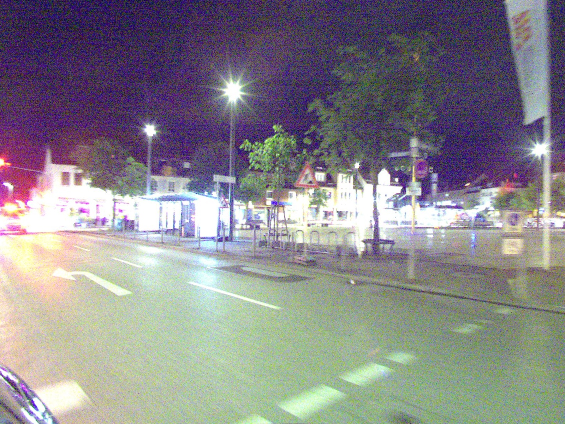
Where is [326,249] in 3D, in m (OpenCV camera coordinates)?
(1.77, 1.48, 14.10)

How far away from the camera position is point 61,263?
10828 mm

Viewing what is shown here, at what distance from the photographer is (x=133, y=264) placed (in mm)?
10331

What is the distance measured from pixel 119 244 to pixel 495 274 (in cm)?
1641

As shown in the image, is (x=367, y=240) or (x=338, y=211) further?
(x=338, y=211)

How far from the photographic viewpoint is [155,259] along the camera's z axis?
11.6 metres

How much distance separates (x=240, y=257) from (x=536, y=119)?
9.67 meters

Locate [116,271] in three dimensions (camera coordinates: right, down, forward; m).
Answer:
(-4.24, 1.48, 9.20)

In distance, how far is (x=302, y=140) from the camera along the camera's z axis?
40.6ft

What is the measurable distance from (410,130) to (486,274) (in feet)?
13.8

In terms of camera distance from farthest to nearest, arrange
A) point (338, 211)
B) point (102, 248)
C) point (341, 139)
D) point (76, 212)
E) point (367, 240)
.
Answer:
point (338, 211) → point (76, 212) → point (102, 248) → point (367, 240) → point (341, 139)

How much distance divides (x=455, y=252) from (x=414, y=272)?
5.40 m

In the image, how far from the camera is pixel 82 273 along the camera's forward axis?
29.4 ft

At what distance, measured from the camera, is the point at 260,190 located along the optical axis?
1384 inches

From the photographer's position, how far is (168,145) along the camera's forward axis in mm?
50255

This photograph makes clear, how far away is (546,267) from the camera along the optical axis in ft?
30.7

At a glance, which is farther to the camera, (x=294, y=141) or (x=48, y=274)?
(x=294, y=141)

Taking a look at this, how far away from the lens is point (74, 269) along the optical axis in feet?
32.0

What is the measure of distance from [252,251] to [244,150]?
4646 millimetres

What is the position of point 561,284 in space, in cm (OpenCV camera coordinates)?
(603, 151, 735)

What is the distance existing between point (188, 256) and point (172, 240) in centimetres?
773

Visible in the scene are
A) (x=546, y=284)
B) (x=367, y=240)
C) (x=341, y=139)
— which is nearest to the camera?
(x=546, y=284)

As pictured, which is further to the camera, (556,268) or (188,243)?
(188,243)
